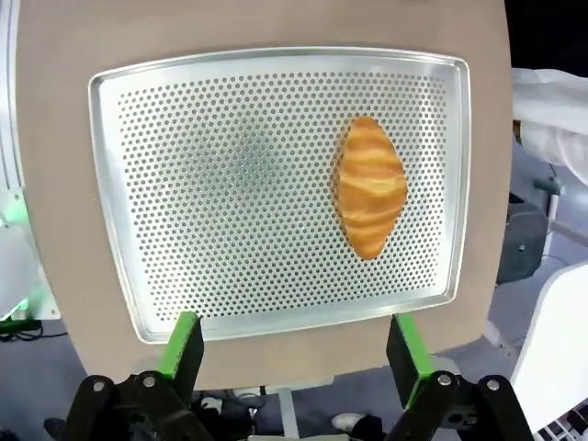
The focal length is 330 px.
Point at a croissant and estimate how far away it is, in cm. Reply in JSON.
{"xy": [369, 186], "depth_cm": 30.2}
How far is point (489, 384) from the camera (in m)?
0.08
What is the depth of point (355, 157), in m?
0.30
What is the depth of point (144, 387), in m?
0.09
